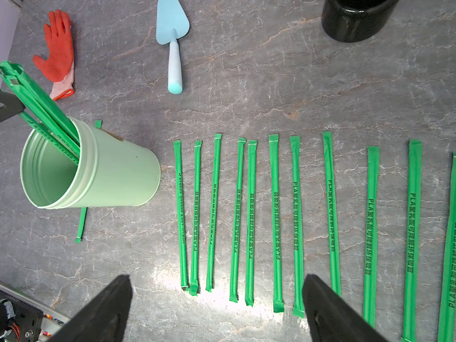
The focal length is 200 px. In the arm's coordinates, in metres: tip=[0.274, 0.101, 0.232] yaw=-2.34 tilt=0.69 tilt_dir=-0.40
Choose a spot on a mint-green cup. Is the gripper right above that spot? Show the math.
Mint-green cup: pixel (115, 178)
Where the gripper would land: (258, 236)
Error right in the picture ≈ -0.186 m
Error up in the picture ≈ 0.076 m
Picture right, in the arm's axes = (cos(yaw), sin(yaw)) = (cos(-2.34), sin(-2.34)) = (-0.696, -0.718)
Picture up, in the arm's axes = (-sin(yaw), cos(yaw)) = (0.718, -0.696)
Move = error right * picture right + error up * picture up = -0.186 * (-0.696, -0.718) + 0.076 * (0.718, -0.696) = (0.184, 0.081) m
Target = tip + move = (0.274, 0.101) + (0.184, 0.081) = (0.458, 0.182) m
Length of the move = sqrt(0.184^2 + 0.081^2) = 0.201 m
Lined up (within 0.02 m)? 0.201 >= 0.02, so no
